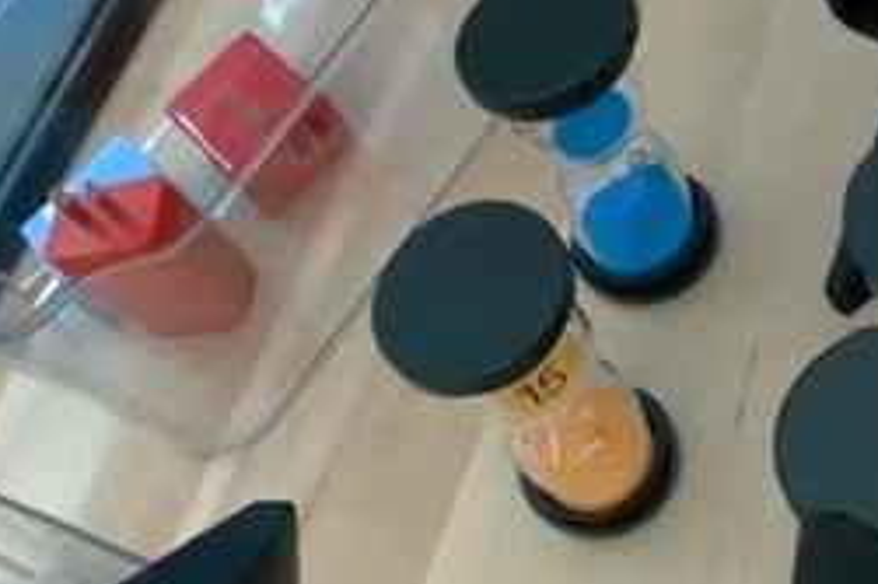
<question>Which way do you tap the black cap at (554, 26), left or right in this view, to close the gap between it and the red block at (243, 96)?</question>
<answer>Left.</answer>
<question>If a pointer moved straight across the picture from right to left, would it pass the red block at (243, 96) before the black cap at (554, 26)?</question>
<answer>No.</answer>
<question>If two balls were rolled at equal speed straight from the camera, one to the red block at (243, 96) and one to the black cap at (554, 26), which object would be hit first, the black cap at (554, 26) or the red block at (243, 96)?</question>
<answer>The black cap.</answer>
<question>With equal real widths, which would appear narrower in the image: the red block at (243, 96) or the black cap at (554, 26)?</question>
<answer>The red block.</answer>
